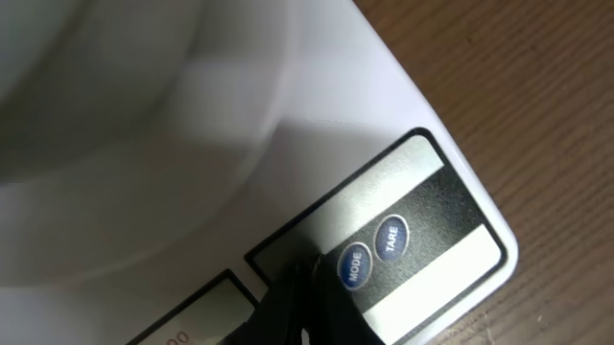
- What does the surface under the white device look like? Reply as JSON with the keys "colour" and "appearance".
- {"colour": "brown", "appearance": "wood grain"}
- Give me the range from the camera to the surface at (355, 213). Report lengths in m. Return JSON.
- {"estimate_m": 0.096}
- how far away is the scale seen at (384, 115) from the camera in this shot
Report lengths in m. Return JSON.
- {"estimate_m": 0.095}
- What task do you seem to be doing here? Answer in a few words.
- Pressing a button on a scale
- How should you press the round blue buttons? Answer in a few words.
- Gently, with a light press
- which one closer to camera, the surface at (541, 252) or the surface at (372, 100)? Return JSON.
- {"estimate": "surface at (372, 100)"}
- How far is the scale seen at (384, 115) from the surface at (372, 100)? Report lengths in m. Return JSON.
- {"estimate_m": 0.006}
